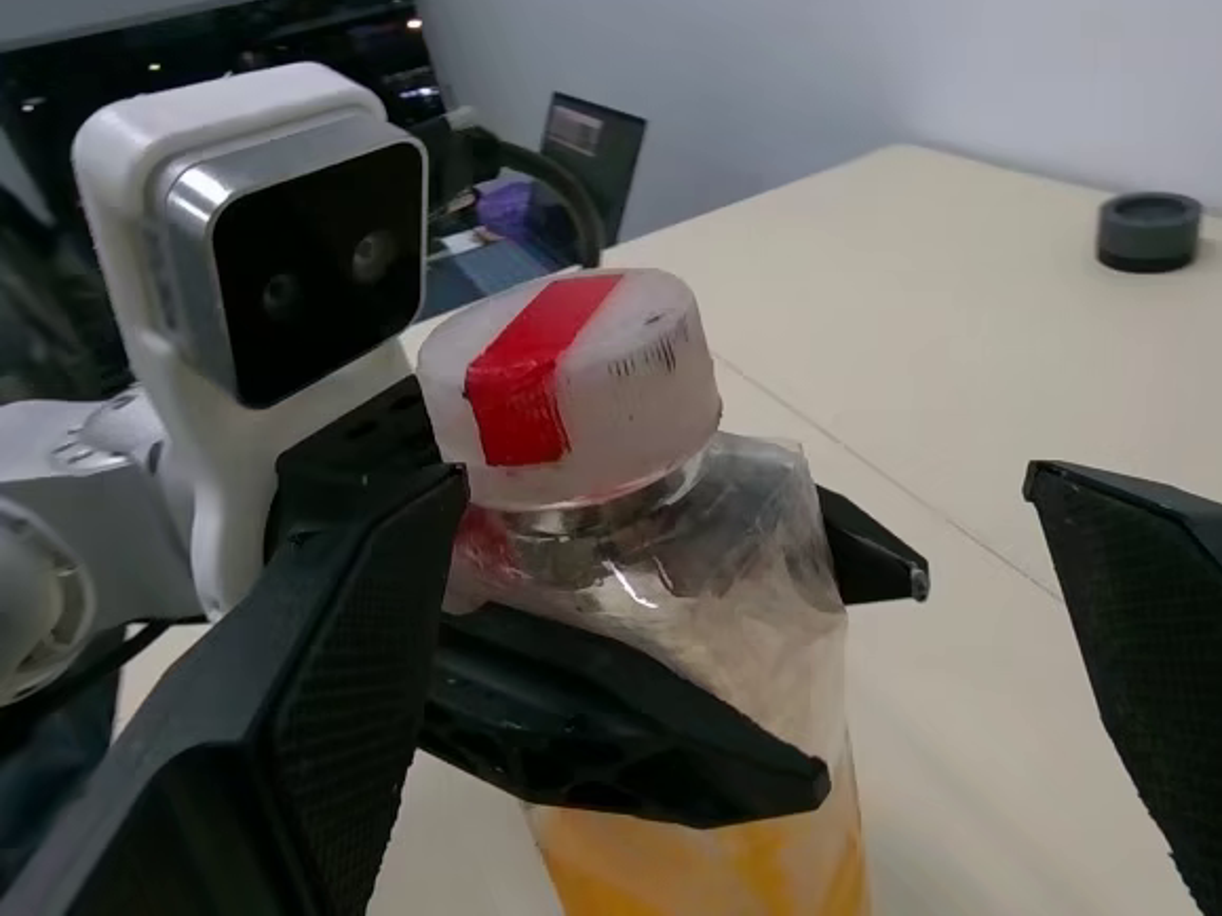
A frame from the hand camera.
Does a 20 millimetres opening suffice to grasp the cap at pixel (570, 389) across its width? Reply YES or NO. NO
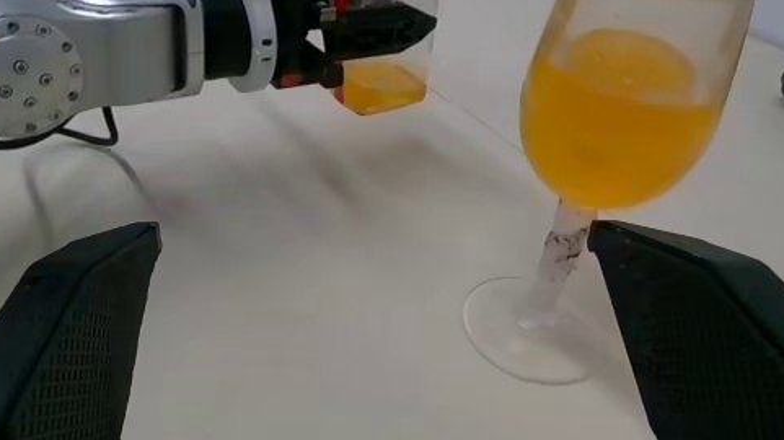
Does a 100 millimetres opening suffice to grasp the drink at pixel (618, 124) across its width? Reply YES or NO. YES
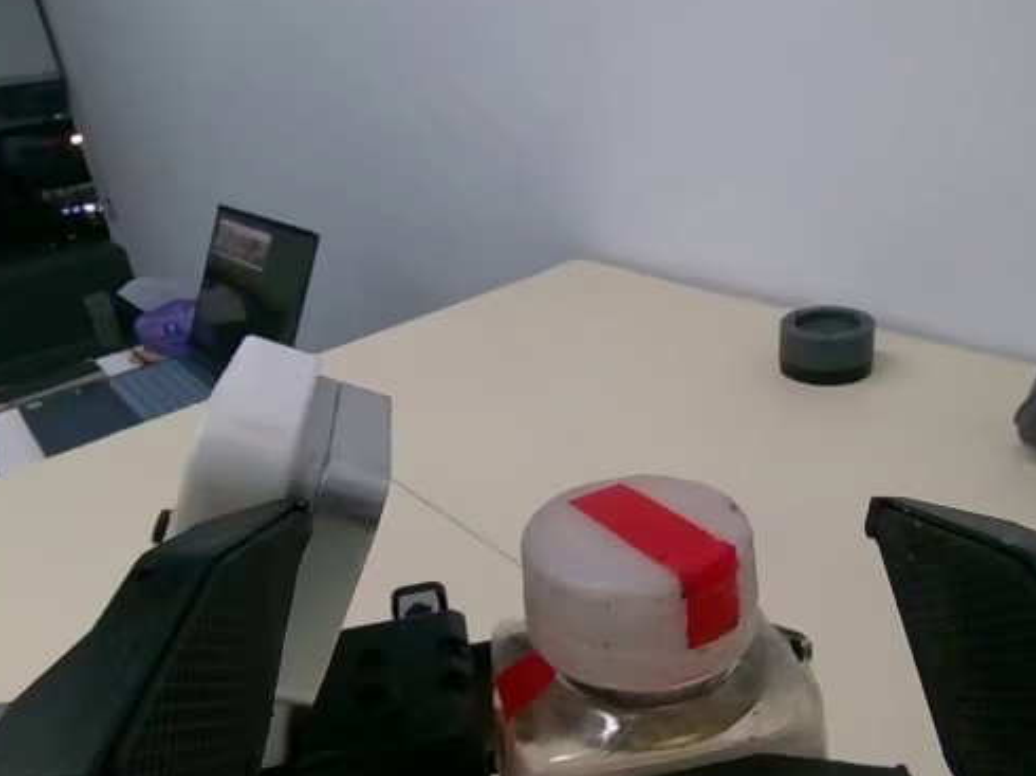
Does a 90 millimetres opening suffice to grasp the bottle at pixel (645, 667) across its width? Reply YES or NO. YES
